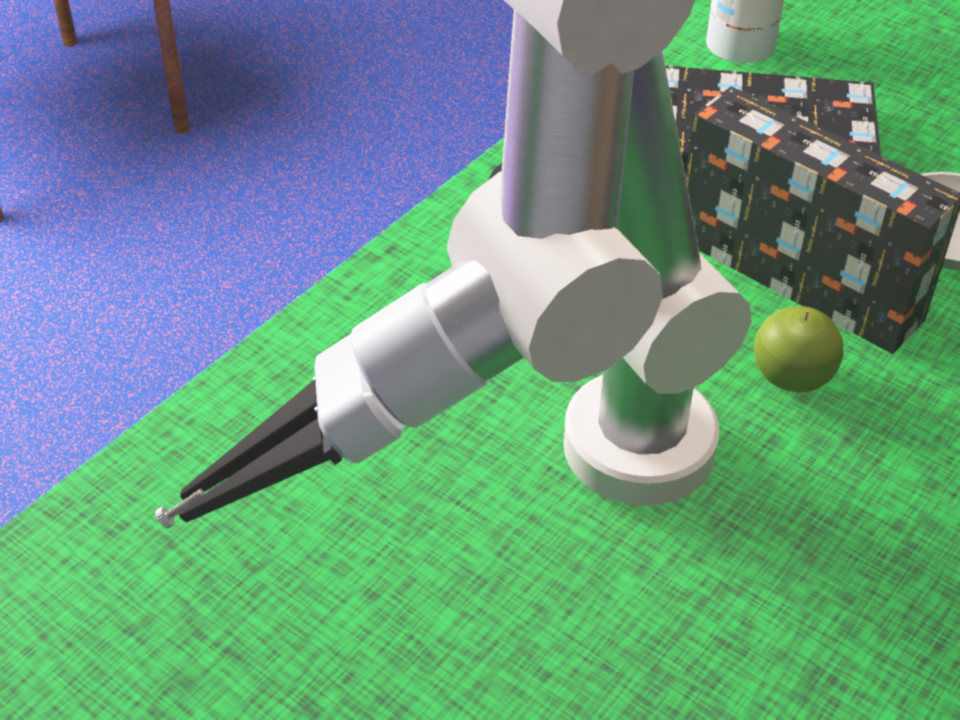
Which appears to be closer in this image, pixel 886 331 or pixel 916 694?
pixel 916 694

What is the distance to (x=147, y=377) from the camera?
7.264 feet

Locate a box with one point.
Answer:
(818, 217)

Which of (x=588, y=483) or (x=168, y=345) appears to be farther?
(x=168, y=345)

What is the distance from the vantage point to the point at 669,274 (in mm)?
995

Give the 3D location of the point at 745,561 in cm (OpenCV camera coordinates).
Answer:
(20.2, 15.3, 110.9)

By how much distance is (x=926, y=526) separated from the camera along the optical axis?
3.722 feet

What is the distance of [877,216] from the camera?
3.922 ft

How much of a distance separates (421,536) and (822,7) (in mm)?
878

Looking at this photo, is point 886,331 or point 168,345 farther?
point 168,345

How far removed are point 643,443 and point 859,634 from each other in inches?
8.37

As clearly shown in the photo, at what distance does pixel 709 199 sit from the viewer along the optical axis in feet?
4.316

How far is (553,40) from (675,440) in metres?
0.432

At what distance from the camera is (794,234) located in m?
1.268

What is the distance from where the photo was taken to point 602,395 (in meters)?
1.133

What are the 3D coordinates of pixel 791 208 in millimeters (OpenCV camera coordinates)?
(268, -130, 1254)

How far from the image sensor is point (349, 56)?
282.9 cm

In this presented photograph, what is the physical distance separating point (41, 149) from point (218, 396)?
61.09 inches
